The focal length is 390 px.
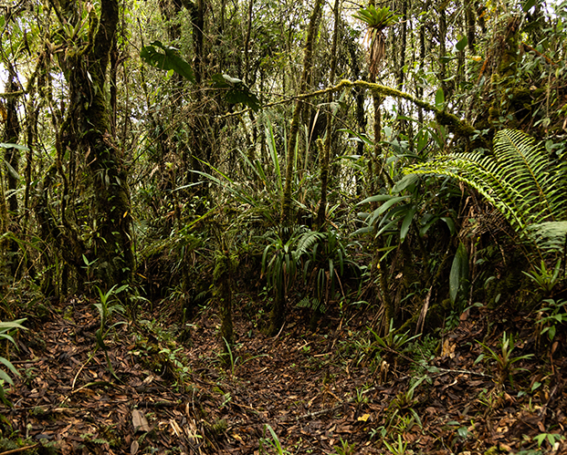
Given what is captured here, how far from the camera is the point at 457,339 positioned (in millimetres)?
2345

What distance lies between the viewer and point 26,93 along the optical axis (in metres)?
2.77

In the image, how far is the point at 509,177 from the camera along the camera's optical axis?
7.78 ft

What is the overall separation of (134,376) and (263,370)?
1.18 m

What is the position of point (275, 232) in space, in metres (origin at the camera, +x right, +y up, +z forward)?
(-0.08, -0.05, 3.83)

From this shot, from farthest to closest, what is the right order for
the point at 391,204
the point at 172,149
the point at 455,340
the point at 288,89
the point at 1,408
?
the point at 288,89 → the point at 172,149 → the point at 391,204 → the point at 455,340 → the point at 1,408

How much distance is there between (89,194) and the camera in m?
2.77

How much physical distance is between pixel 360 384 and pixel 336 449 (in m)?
0.64

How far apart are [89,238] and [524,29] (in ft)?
12.1

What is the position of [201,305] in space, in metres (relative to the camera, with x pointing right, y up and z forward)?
(-0.82, -0.79, 3.92)

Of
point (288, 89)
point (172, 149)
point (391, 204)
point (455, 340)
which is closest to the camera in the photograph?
point (455, 340)

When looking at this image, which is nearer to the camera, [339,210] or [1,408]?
[1,408]

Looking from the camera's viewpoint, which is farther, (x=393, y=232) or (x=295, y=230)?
(x=295, y=230)

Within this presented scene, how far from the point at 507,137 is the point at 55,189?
3.09 meters

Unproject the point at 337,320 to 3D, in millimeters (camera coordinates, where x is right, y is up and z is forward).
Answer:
(483, -834, 3448)

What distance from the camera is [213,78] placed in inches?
157

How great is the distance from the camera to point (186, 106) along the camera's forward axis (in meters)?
4.32

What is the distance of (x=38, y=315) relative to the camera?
233cm

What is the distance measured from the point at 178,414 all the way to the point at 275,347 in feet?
4.82

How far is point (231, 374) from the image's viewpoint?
9.88 ft

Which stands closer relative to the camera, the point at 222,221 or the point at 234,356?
the point at 234,356

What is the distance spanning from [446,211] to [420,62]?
2833mm

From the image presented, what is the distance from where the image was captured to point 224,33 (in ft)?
17.1
